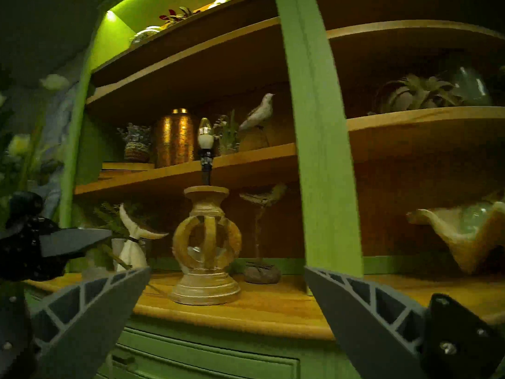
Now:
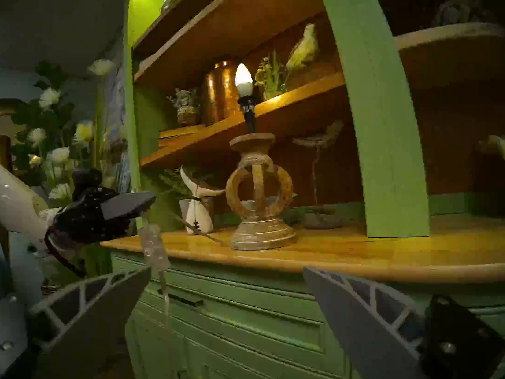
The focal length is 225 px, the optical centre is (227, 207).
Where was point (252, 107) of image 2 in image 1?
[210, 160]
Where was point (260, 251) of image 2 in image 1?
[206, 306]
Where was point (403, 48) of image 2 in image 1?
[353, 130]
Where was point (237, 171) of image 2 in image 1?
[189, 220]
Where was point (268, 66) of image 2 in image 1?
[225, 123]
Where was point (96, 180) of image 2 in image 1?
[36, 208]
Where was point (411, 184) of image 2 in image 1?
[347, 248]
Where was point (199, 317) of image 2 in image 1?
[128, 375]
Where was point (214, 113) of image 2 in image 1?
[166, 155]
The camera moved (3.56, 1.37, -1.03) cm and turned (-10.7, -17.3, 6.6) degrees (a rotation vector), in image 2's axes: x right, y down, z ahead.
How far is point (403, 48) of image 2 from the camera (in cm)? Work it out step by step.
In image 1: (353, 130)
Lens distortion: too large to triangulate
Estimated depth: about 31.7 cm
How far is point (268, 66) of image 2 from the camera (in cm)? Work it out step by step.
In image 1: (225, 123)
Lens distortion: too large to triangulate
Estimated depth: about 61.9 cm
